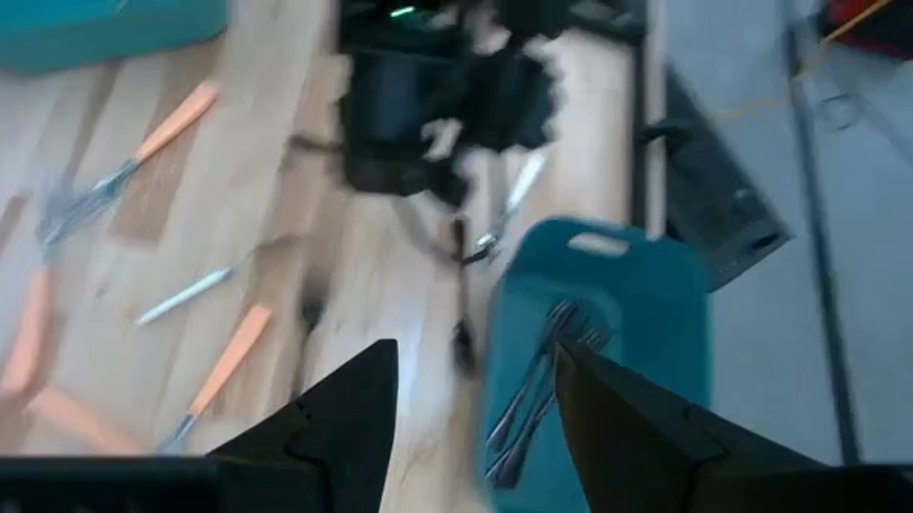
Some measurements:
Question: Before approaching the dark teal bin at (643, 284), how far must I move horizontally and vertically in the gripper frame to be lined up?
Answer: right 0.206 m and down 0.129 m

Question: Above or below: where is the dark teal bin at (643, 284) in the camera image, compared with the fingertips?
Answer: above

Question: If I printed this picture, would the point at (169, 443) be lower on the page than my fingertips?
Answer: yes

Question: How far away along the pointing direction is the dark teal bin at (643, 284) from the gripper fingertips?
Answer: roughly 0.377 m

